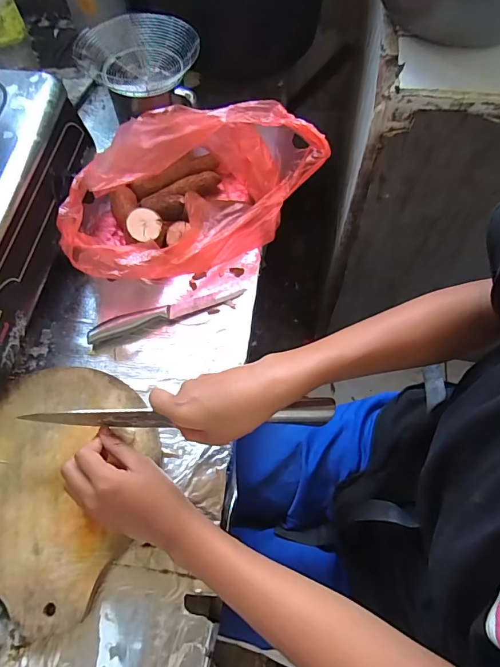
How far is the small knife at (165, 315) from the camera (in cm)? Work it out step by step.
Opposite edges: (87, 337), (243, 288)
Physical size across the line of sight: about 22.5 cm
Apparent size = sqrt((243 - 87)^2 + (337 - 288)^2) = 164 px
Focal length: about 400 px
Distance from the camera = focal length * physical size / apparent size = 400 * 22.5 / 164 = 54.9 cm
